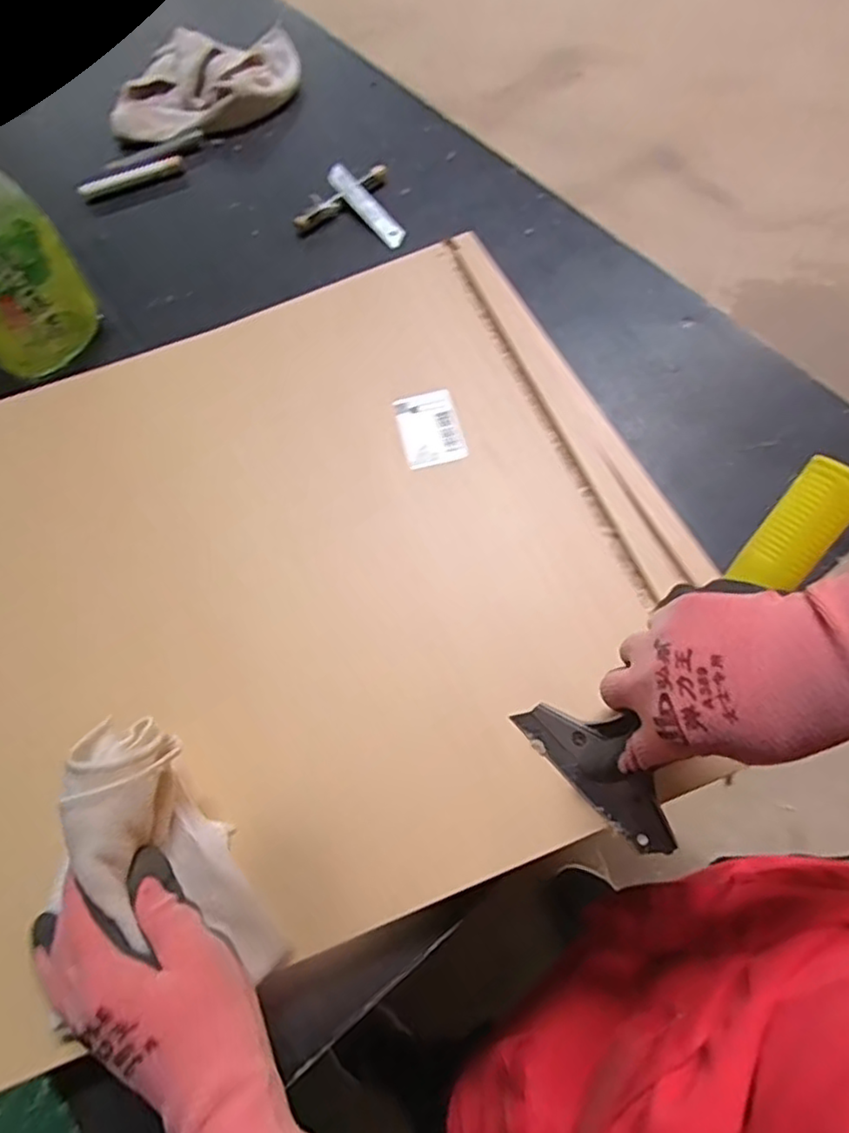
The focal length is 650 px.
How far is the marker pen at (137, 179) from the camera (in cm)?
62.9
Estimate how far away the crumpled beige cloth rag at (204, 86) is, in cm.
66.1
